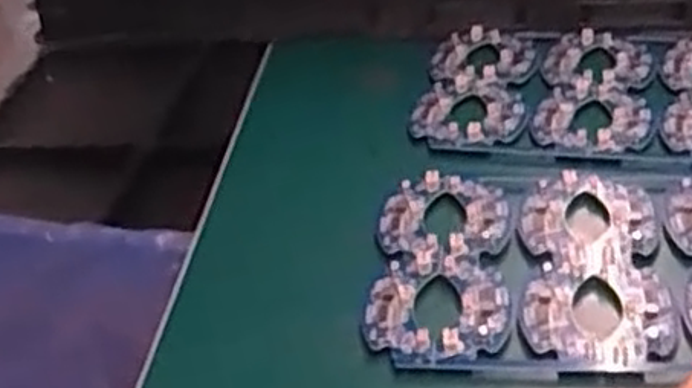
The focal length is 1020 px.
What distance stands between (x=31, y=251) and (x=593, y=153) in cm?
48.5

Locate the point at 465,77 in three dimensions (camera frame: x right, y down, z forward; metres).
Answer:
(0.073, -0.071, 0.621)

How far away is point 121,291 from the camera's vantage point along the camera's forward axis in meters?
0.832

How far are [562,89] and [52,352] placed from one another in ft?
1.685

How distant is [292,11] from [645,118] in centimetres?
25.9

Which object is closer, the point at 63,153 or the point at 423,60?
the point at 423,60

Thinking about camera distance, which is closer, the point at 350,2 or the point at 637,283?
the point at 637,283

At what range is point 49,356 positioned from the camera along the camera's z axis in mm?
886

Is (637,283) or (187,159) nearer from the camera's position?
(637,283)

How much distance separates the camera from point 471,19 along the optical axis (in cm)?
66.4

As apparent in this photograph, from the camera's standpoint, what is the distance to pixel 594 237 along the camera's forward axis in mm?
491

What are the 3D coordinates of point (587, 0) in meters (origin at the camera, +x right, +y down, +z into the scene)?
(0.155, -0.124, 0.653)

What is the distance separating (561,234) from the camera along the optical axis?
493 millimetres

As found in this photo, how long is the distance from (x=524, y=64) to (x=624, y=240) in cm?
17.8

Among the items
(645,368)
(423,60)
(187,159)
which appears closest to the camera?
(645,368)

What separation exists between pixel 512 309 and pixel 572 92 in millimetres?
193

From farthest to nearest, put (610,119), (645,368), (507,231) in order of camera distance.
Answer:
1. (610,119)
2. (507,231)
3. (645,368)

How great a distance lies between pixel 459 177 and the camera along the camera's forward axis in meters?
0.536

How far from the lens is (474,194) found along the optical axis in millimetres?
526

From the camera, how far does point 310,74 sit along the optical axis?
0.670 meters

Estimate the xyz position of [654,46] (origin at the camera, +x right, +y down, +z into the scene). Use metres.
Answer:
(0.192, -0.092, 0.632)

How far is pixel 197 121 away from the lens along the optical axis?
51.82 inches

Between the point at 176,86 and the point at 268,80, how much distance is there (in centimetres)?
68.0
